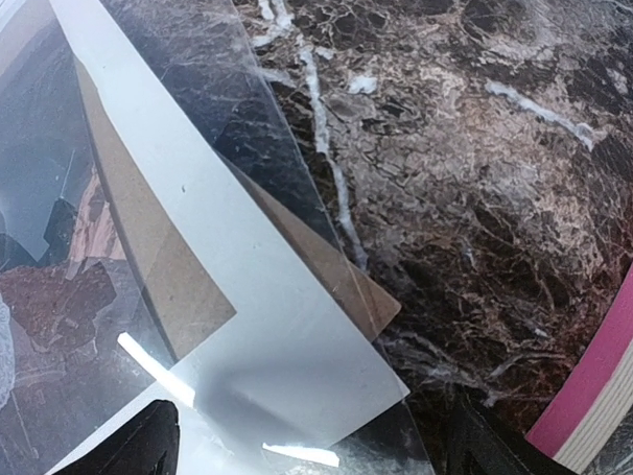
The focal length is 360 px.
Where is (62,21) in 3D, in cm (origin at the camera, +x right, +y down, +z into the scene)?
(-14.1, -12.1, 13.9)

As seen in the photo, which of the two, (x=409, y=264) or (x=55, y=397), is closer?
(x=409, y=264)

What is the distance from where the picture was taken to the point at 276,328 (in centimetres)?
10.4

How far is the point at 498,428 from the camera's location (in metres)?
0.070

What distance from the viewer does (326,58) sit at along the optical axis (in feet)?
0.361

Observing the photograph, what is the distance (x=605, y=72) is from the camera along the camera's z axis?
0.090m

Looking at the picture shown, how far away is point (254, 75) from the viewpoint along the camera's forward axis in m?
0.115

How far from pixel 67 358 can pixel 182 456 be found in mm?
66

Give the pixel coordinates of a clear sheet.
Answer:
(228, 95)

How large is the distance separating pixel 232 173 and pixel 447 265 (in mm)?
72

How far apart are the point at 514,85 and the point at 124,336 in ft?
0.526

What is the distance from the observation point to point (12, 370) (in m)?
0.131

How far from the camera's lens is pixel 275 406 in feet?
0.339

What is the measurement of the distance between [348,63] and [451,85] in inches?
1.35

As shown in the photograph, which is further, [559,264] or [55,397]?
[55,397]

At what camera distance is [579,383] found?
0.282 feet

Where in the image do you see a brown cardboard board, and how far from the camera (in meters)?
(336, 278), 0.102 meters

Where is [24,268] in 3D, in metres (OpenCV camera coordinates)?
(-0.138, 0.014, 0.130)
